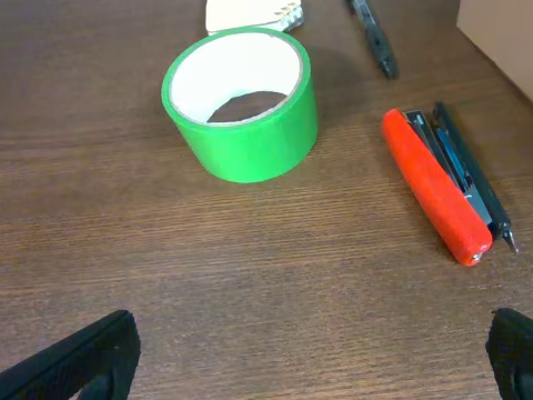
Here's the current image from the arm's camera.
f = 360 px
The green tape roll at [249, 60] — how wide is it in reality?

8.1 cm

Range to the black pen at [375, 35]?

28.3 cm

Judging from the image, how far is the green tape roll at [249, 60] from the black pen at [375, 35]?

10.5 cm

At what distance from the camera does the green tape roll at [249, 60] appear?

24.6 cm

